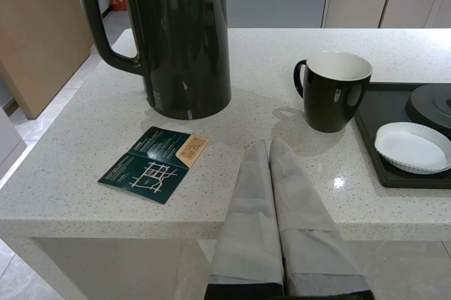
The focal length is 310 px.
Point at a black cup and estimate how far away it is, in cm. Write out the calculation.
Position in the image: (338, 71)
Opposite edges: (311, 126), (341, 52)
Span in pixels = √((341 − 311)² + (126 − 52)²) = 80 px
Actual span ≈ 11.9 cm
Distance = focal length × actual span / span in pixels = 310 × 11.9 / 80 = 46.1 cm
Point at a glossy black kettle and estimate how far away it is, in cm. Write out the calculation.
Position in the image: (180, 62)
Opposite edges: (101, 57), (228, 57)
Span in pixels = 228 − 101 = 127 px
Actual span ≈ 18.2 cm
Distance = focal length × actual span / span in pixels = 310 × 18.2 / 127 = 44.4 cm
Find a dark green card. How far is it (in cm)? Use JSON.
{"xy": [148, 171], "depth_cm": 40.2}
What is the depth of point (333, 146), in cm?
44.6
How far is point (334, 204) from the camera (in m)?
0.368
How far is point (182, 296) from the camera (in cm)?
111.1
